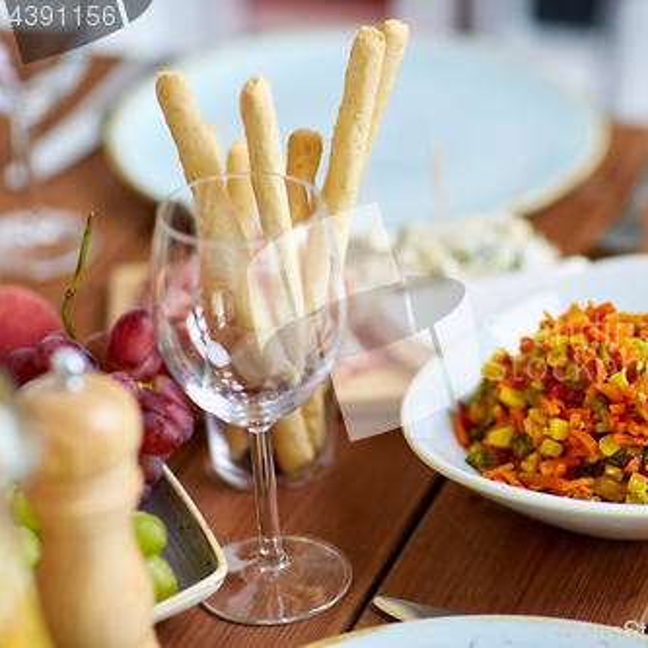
Q1. Planning a pinch grasp on the wine glass located at [252, 364]: how wide is it?
A1. 7.0 centimeters

Q2. Before I go further, how long is the bundle of breadsticks?
A2. 19.5 centimeters

Q3. Quick question, how long is the wine glass located at [252, 364]?
A3. 18.9 centimeters

Q4. How long is the breadstick located at [288, 259] in reality?
A4. 17.1 centimeters

Q5. How much is the distance from the breadstick located at [288, 259] to the wine glass located at [252, 364]?
A5. 5.1 centimeters

